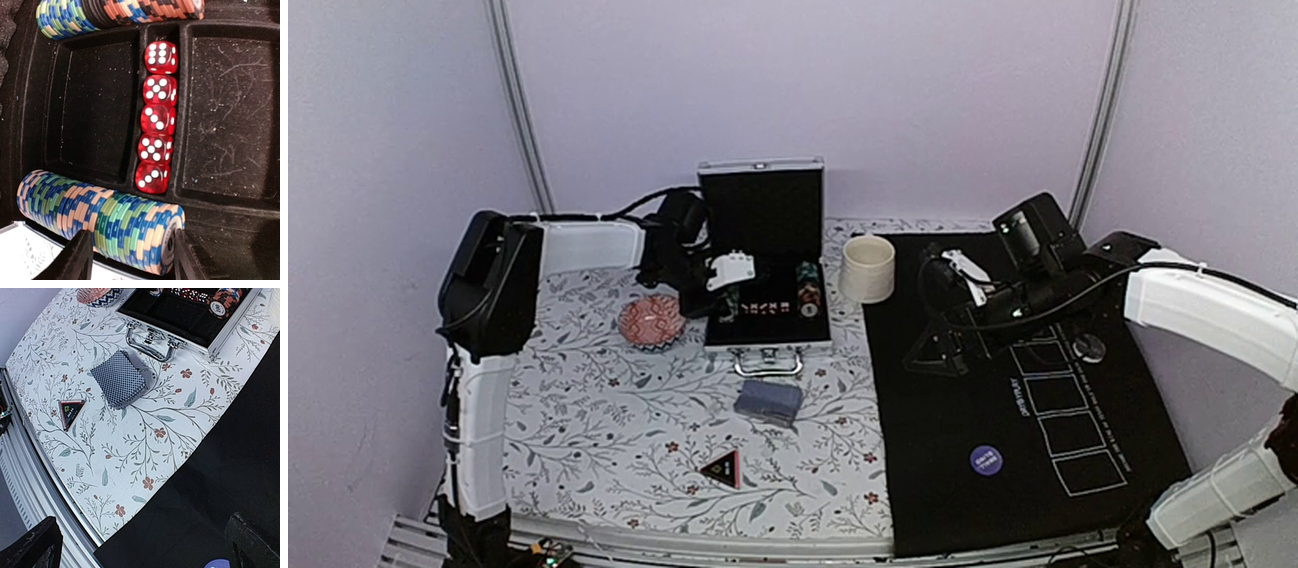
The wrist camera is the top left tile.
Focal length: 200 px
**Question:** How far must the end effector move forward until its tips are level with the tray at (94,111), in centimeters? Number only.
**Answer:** 6.8

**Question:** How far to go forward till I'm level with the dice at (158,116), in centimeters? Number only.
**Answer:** 3.5

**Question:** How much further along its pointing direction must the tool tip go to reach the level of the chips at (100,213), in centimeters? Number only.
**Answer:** 0.8

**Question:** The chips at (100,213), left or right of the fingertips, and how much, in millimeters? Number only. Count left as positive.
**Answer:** 17

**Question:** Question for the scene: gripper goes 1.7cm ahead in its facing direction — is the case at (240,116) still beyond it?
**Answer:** yes

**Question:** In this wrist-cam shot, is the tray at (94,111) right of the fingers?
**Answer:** no

